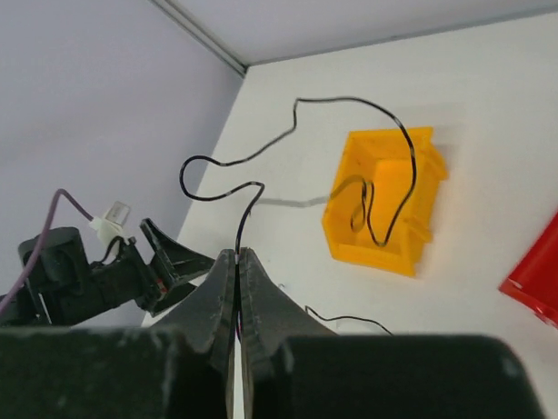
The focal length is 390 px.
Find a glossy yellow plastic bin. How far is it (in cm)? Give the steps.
Location: (376, 151)
Edge pixels: (368, 264), (400, 133)
Size in the image = √((400 - 368)² + (264 - 133)²) = 135 px
Real size ≈ 17.8 cm
Depth = focal length × real size / size in the image = 390 × 17.8 / 135 = 51.4 cm
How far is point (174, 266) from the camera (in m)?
0.516
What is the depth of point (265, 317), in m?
0.080
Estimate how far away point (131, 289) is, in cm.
51.4
